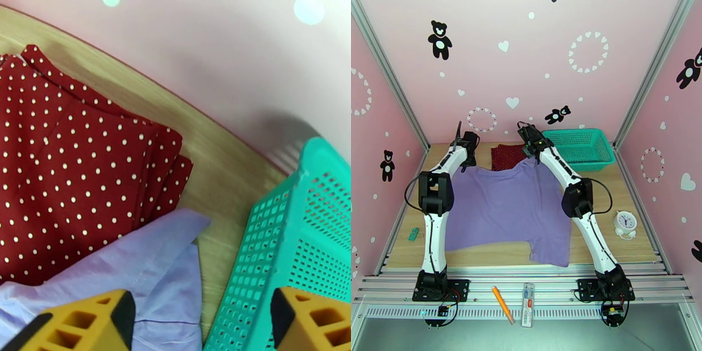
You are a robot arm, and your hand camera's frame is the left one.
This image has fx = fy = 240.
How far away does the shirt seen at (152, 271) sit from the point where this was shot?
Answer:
Around 17.8 centimeters.
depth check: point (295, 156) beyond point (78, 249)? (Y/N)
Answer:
Y.
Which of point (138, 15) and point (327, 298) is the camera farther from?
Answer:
Point (138, 15).
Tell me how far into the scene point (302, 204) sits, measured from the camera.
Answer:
Around 14.9 centimeters.
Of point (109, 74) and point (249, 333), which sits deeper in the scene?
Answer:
Point (109, 74).
